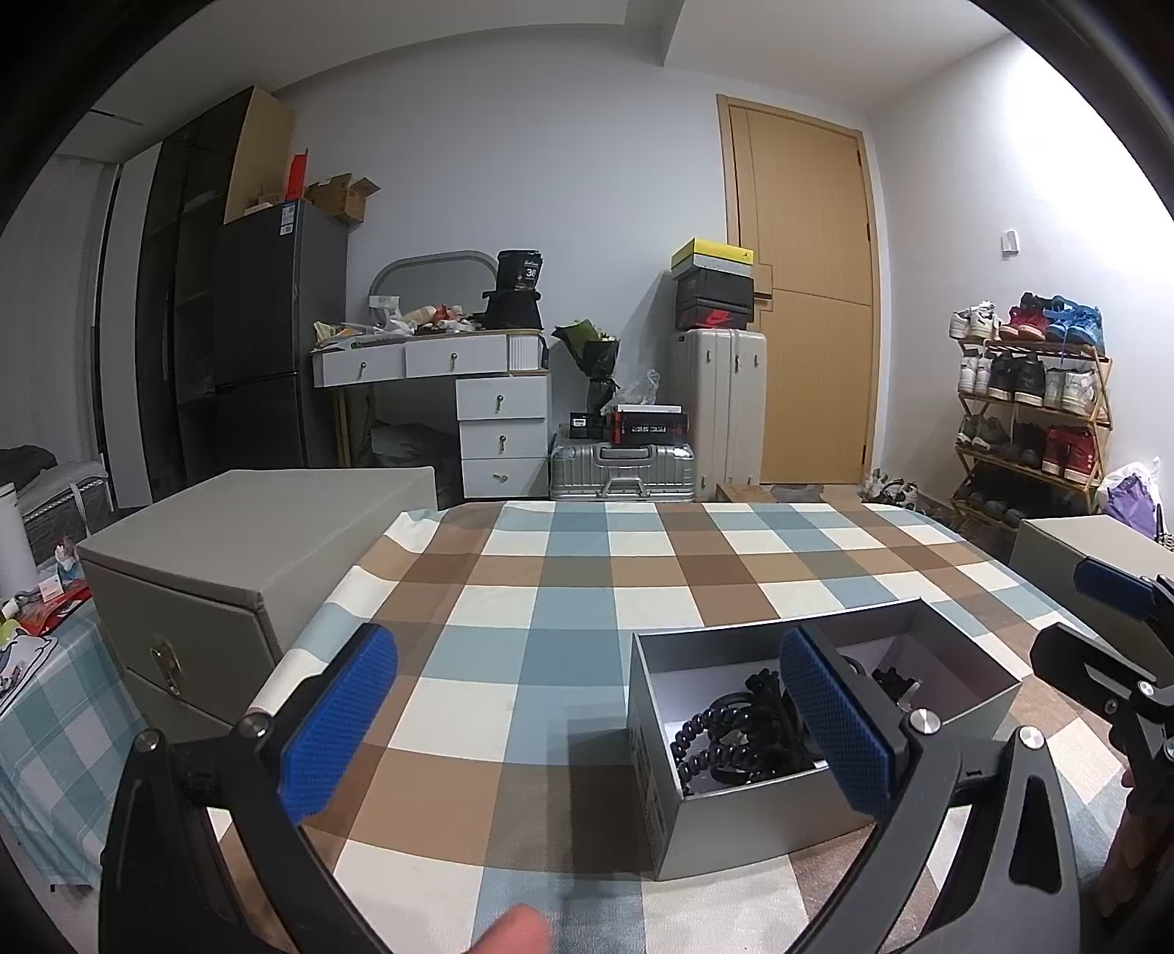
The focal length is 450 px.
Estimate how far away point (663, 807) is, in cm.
13.1
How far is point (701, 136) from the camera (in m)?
1.666
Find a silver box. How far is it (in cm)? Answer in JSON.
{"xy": [585, 468], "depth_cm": 145.1}
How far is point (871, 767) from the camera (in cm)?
6.0
